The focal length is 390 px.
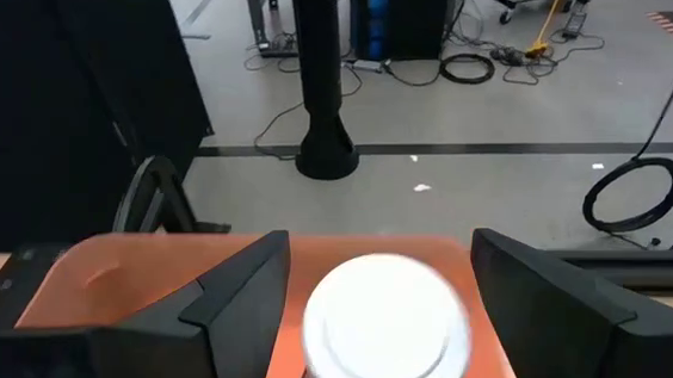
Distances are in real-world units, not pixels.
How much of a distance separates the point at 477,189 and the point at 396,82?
807mm

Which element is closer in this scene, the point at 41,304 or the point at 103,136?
the point at 41,304

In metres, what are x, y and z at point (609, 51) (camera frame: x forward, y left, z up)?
(2.150, -1.551, 0.780)

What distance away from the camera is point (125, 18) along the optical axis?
1.107 meters

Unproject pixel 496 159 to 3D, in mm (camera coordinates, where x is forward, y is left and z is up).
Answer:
(1545, -646, 120)

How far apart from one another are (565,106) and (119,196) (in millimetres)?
1875

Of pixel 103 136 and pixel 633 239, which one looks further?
pixel 633 239

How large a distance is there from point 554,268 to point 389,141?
5.255 feet

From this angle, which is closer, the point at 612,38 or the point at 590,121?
the point at 590,121

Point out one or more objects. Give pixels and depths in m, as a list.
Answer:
- white-topped spice jar (386, 321): 0.103 m
- orange tray (111, 280): 0.186 m

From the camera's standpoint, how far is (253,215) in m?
1.386

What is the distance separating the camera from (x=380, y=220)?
1350mm

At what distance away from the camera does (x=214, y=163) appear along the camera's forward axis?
1592mm

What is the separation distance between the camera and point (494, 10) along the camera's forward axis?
258.3 cm

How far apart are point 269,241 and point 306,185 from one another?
4.565 ft

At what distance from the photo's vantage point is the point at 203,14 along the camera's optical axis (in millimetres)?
2737

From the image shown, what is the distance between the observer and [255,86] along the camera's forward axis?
2.020 meters

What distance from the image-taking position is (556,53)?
216.1cm
